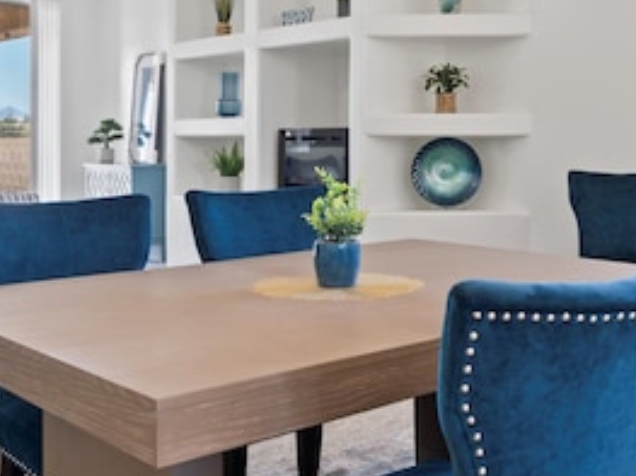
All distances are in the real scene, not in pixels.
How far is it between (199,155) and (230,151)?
32 cm

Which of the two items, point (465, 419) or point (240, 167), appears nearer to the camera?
point (465, 419)

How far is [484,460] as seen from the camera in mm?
1092

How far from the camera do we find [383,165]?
514cm

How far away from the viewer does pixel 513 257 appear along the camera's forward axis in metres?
2.52

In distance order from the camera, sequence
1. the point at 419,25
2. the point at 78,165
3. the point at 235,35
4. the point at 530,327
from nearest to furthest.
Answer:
1. the point at 530,327
2. the point at 419,25
3. the point at 235,35
4. the point at 78,165

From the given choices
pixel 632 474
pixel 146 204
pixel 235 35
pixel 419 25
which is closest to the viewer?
pixel 632 474

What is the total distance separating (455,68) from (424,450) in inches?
125

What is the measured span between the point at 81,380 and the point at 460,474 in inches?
21.6

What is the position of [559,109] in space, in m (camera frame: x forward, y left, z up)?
(4.71, -1.27, 0.67)

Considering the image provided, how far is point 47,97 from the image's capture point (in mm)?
8751

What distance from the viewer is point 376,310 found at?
1.77 metres

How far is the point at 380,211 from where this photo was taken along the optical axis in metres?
5.10

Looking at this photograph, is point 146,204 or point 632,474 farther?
point 146,204

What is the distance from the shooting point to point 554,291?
41.6 inches

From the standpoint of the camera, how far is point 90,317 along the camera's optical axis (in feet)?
5.64

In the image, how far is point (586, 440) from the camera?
1132 mm

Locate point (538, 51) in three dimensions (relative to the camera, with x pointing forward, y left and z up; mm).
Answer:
(4788, -1183, 997)

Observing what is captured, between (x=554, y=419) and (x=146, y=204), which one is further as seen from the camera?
(x=146, y=204)

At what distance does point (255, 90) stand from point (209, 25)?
3.88 feet

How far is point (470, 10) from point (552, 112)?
0.84 meters

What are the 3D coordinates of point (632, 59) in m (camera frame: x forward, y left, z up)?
(4.32, -1.54, 0.87)

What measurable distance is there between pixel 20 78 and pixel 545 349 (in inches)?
334
